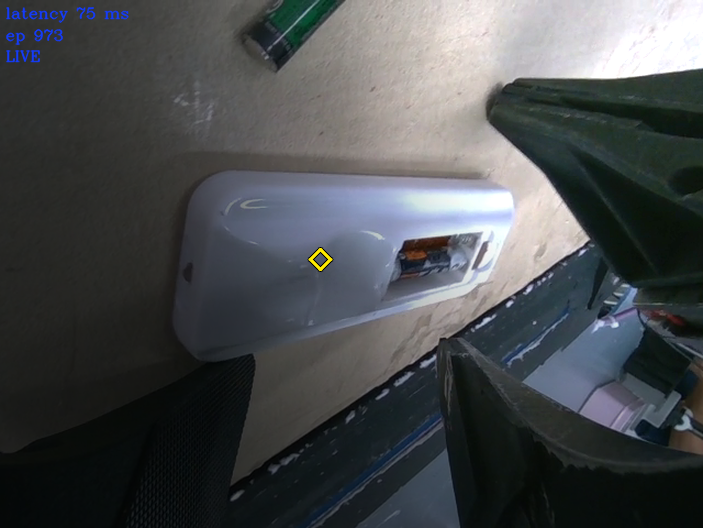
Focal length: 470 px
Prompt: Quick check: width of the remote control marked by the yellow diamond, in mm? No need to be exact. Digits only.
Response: 46

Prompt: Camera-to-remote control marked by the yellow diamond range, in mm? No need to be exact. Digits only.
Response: 123

